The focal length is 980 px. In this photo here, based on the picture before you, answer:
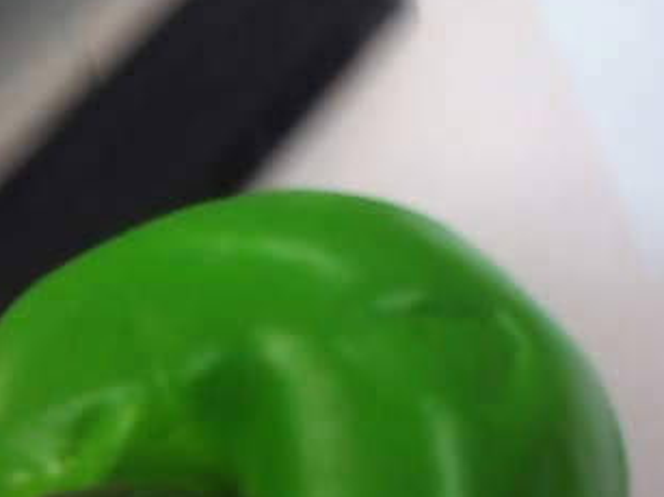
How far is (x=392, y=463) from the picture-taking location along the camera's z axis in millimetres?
83

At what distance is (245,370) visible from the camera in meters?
0.09

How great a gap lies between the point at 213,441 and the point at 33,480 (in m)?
0.01

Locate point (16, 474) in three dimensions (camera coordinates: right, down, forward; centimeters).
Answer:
(-2.7, 1.9, 8.8)

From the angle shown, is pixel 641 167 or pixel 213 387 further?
pixel 641 167

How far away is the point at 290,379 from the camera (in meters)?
0.09

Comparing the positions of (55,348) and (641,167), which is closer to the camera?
(55,348)

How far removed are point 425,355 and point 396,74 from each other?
263mm

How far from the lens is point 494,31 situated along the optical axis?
336mm

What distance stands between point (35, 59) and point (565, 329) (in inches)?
10.26

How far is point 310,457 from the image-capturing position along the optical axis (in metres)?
0.09

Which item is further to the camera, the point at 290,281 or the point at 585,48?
the point at 585,48

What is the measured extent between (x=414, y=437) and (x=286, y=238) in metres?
0.03

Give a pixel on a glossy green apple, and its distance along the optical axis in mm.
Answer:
(269,444), 87 mm

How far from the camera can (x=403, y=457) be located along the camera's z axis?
84 millimetres

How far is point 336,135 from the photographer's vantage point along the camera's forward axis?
0.34m

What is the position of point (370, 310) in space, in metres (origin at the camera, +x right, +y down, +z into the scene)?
(0.004, 0.006, 0.092)

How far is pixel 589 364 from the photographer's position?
0.27 m
